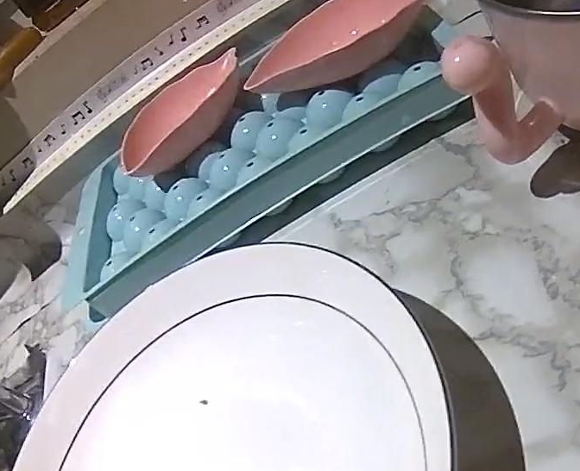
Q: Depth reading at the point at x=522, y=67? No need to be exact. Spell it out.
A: Nine inches
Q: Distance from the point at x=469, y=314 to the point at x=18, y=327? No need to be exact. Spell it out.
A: Thirteen inches
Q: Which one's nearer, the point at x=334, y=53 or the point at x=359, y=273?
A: The point at x=359, y=273
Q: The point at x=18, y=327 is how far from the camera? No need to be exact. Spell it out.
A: Seventeen inches
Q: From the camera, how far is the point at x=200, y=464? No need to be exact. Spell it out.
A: Eight inches
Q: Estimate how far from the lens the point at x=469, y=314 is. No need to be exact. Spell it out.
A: Eight inches
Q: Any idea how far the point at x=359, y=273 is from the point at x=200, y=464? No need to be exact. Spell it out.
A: Three inches
